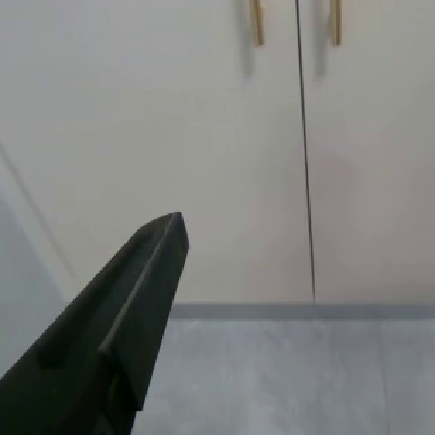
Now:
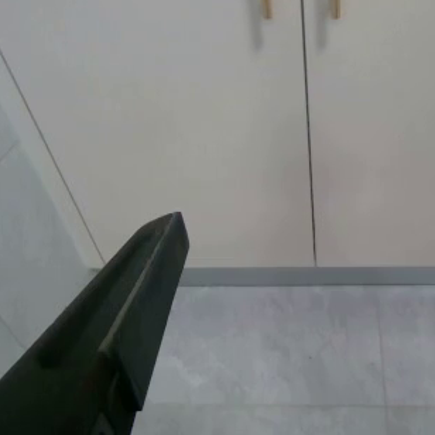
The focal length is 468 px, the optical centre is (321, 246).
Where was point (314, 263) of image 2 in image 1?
[312, 298]
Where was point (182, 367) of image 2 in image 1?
[171, 412]
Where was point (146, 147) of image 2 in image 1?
[127, 181]
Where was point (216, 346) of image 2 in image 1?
[208, 388]
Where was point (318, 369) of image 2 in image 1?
[318, 414]
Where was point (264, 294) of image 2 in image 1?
[260, 328]
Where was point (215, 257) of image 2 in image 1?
[206, 293]
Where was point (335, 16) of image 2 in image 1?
[335, 40]
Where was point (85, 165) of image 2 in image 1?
[61, 200]
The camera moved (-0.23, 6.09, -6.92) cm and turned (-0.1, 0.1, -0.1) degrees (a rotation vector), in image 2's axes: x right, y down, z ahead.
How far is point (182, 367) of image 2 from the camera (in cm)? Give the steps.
In image 1: (171, 412)
Lens distortion: small
With the camera's turn undone = (171, 412) rotated by (0.1, -0.1, 0.1) degrees = (170, 411)
Shift in y = 411 - 367 = 44 px
Pixels from centre = 411 - 246 = 165 px
Depth = (focal length * move down - pixels from centre * move ahead) / shift = (468 * 6.09 - 165 * (-6.92)) / 44 = (2850.12 - (-1141.8)) / 44 = 3991.92 / 44 = 90.7 cm
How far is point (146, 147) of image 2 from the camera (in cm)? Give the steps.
In image 1: (127, 181)
Lens distortion: small
With the camera's turn undone = (127, 181) rotated by (0.1, -0.1, 0.1) degrees = (126, 180)
Shift in y = 180 - 147 = 33 px
Pixels from centre = 180 - 246 = -66 px
Depth = (focal length * move down - pixels from centre * move ahead) / shift = (468 * 6.09 - (-66) * (-6.92)) / 33 = (2850.12 - 456.72) / 33 = 2393.4 / 33 = 72.5 cm
